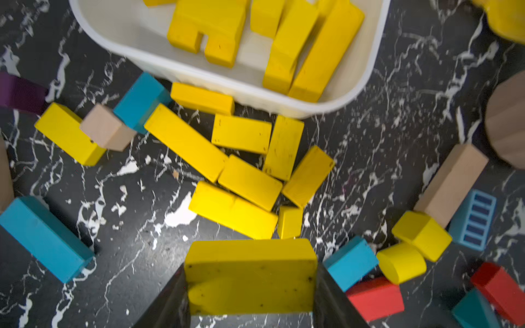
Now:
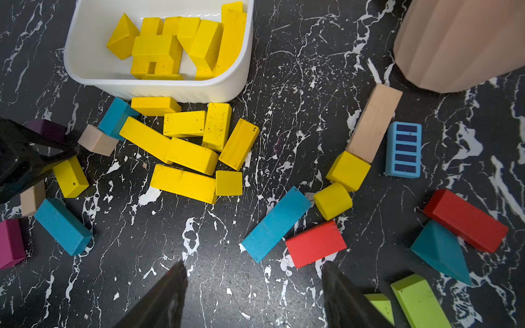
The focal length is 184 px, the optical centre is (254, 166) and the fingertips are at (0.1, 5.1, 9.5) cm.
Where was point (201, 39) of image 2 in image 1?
[294, 28]
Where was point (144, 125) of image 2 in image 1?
[183, 121]
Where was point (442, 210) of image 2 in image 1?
[493, 287]
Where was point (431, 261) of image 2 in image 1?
out of view
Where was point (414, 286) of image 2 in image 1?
out of view
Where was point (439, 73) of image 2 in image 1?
out of view
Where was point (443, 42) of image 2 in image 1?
out of view
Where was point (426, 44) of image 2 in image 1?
out of view
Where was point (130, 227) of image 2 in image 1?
[151, 251]
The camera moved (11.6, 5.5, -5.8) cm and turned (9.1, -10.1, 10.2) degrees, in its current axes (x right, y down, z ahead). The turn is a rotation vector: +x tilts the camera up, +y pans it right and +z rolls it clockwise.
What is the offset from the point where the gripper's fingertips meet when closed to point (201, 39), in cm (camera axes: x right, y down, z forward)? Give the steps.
In image 1: (294, 28)
Lens distortion: small
Without the rotation = (294, 28) rotated by (-9.1, 10.1, -10.2) degrees = (302, 57)
Shift in x = 302 - 201 = 101 px
Pixels from centre = 302 - 254 = 48 px
Depth = (focal length * move right - pixels from centre * move ahead) / shift = (184 * 11.6 - 48 * (-5.8)) / 101 = (2134.4 - (-278.4)) / 101 = 2412.8 / 101 = 23.9 cm
Right of the camera ≈ -6.9 cm
Down from the camera ≈ -15.4 cm
From the fingertips = (right, down, depth) - fingertips = (-6.9, -15.4, 23.9) - (0.1, 5.1, 9.5) = (-7.0, -20.5, 14.4) cm
Between the fingers? no
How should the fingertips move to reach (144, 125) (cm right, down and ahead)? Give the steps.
In image 1: (183, 121)
Lens distortion: small
Without the rotation = (183, 121) rotated by (-9.1, 10.1, -10.2) degrees = (215, 162)
Shift in x = 215 - 144 = 71 px
Pixels from centre = 215 - 254 = -39 px
Depth = (focal length * move right - pixels from centre * move ahead) / shift = (184 * 11.6 - (-39) * (-5.8)) / 71 = (2134.4 - 226.2) / 71 = 1908.2 / 71 = 26.9 cm
Right of the camera ≈ -16.1 cm
Down from the camera ≈ -5.6 cm
From the fingertips = (right, down, depth) - fingertips = (-16.1, -5.6, 26.9) - (0.1, 5.1, 9.5) = (-16.2, -10.7, 17.4) cm
Between the fingers? no
